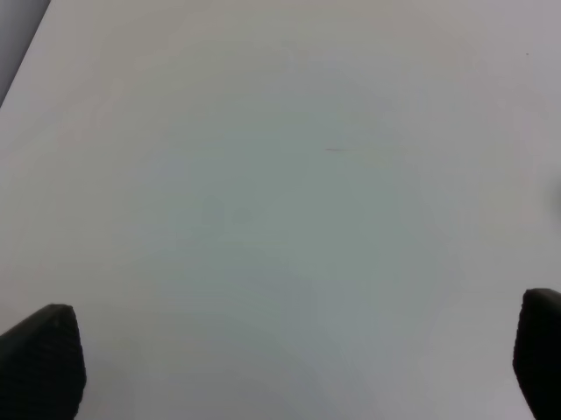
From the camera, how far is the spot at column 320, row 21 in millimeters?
Depth: 529 millimetres.
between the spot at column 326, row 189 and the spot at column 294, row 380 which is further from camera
That would be the spot at column 326, row 189.
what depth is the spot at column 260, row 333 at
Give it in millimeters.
The spot at column 260, row 333 sits about 362 millimetres away.
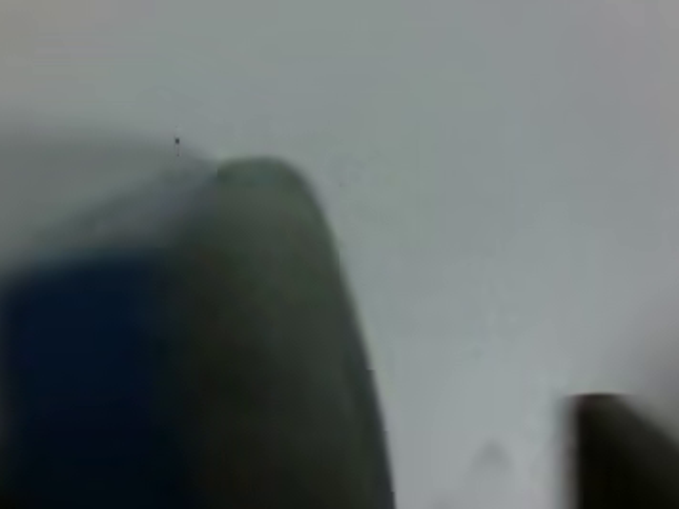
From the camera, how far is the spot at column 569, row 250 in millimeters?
Depth: 228 millimetres.
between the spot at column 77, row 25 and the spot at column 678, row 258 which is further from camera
That would be the spot at column 678, row 258.
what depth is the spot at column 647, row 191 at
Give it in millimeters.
The spot at column 647, row 191 sits about 237 millimetres away.
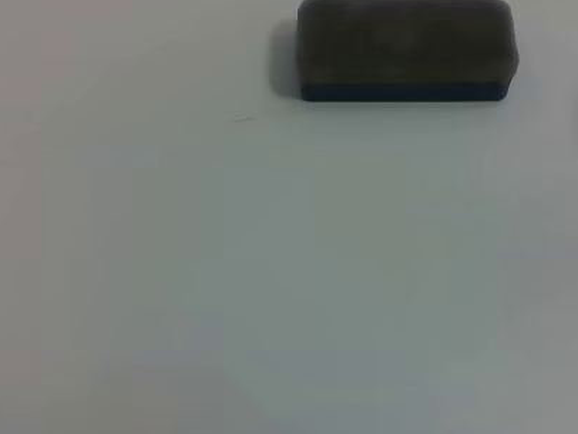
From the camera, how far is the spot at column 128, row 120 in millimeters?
Depth: 444 millimetres.
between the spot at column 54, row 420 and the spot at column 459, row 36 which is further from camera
That would be the spot at column 459, row 36.
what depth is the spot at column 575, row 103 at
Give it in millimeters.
The spot at column 575, row 103 sits about 443 millimetres away.
